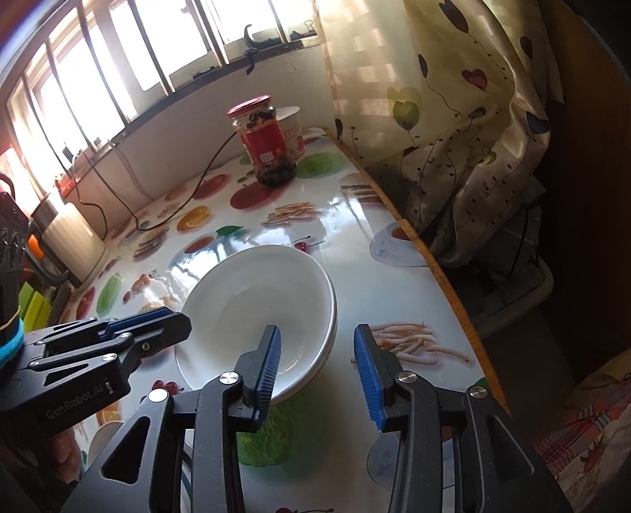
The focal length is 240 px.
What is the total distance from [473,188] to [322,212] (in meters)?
0.257

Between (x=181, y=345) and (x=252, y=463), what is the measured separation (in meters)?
0.099

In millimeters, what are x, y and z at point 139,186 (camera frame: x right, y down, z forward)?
(-468, -217, 495)

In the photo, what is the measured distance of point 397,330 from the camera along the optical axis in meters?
0.164

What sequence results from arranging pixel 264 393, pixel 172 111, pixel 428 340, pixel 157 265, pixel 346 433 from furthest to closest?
pixel 172 111 → pixel 157 265 → pixel 428 340 → pixel 346 433 → pixel 264 393

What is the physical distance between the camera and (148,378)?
19.2 centimetres

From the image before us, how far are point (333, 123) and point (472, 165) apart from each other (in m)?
0.326

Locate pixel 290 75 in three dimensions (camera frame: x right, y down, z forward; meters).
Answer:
(-0.053, -0.415, 0.400)

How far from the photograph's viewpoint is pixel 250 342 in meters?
0.154

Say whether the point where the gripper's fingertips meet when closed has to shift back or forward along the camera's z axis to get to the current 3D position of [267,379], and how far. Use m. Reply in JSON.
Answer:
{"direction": "back", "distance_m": 0.049}

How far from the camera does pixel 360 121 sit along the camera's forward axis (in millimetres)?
378

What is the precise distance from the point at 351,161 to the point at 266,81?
0.290 m

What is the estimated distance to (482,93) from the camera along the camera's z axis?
26.0 cm

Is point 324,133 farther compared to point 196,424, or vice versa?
point 324,133

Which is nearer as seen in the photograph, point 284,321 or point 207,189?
point 284,321

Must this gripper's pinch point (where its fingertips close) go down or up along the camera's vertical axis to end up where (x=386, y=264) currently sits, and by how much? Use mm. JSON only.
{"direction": "up", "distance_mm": 38}

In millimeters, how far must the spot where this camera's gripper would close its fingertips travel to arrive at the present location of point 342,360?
49

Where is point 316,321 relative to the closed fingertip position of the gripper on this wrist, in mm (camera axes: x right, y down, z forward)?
(0, -6, 4)

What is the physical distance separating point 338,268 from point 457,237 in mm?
283

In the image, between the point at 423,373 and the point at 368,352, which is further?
the point at 423,373

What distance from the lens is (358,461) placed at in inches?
4.50

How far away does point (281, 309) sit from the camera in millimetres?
154

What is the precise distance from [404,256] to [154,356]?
0.907 feet

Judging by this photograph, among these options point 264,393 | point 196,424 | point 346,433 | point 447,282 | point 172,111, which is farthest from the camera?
point 172,111

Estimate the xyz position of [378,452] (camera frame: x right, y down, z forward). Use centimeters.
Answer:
(4.0, 11.5, 11.5)

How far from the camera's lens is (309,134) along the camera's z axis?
0.474 m

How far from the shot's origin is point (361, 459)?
0.376 ft
